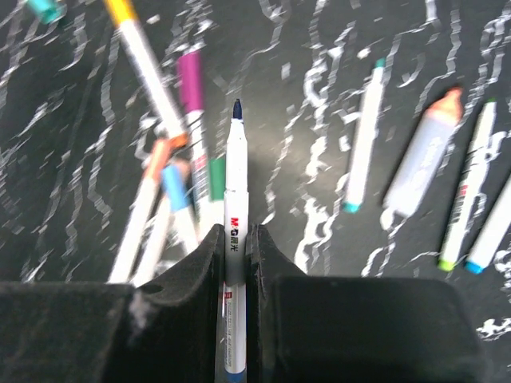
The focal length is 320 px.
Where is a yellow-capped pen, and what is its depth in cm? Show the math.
Location: (136, 48)
Opposite edges: (138, 75), (157, 66)
Span in the image = √((157 - 138)² + (75 - 66)²) = 21 px
True span ≈ 1.5 cm
Depth = focal length × true span / span in the image = 320 × 1.5 / 21 = 22.9 cm
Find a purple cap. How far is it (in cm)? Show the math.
Location: (188, 63)
Opposite edges: (187, 53), (193, 110)
Span in the image = √((193 - 187)² + (110 - 53)²) = 57 px
True span ≈ 3.9 cm
Depth = focal length × true span / span in the image = 320 × 3.9 / 57 = 21.9 cm
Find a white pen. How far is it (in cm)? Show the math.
Location: (474, 171)
Opposite edges: (447, 271), (493, 100)
Span in the image = √((493 - 447)² + (271 - 100)²) = 177 px
True span ≈ 13.2 cm
Depth = focal length × true span / span in the image = 320 × 13.2 / 177 = 23.9 cm
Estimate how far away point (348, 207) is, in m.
0.233
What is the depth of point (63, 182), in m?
0.233
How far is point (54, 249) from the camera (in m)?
0.237
